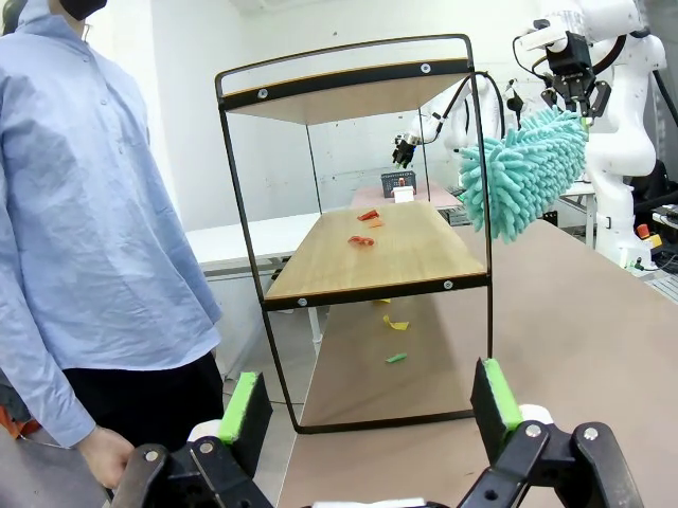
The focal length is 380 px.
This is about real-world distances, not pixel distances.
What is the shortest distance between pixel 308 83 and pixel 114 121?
375 millimetres

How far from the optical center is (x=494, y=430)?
103mm

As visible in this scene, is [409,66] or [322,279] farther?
[322,279]

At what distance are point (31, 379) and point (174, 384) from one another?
26.7cm

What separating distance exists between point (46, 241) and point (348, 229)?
410 mm

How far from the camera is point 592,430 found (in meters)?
0.08

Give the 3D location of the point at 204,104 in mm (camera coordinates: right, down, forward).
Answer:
(-856, -993, 2208)

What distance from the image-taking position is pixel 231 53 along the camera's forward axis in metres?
2.75

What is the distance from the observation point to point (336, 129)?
136.61 inches

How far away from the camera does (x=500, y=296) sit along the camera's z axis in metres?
0.62

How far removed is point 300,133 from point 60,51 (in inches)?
127.08

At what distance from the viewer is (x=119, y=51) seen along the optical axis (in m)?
1.60

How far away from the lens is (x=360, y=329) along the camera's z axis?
591mm

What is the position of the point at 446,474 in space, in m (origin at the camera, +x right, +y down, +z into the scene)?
(0.095, 0.191, 0.294)

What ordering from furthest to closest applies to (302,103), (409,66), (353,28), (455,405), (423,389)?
(353,28) → (423,389) → (455,405) → (302,103) → (409,66)

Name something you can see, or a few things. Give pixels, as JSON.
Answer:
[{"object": "red scraps", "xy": [366, 217]}]

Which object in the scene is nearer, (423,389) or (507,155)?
(507,155)

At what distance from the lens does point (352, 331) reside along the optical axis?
1.933ft
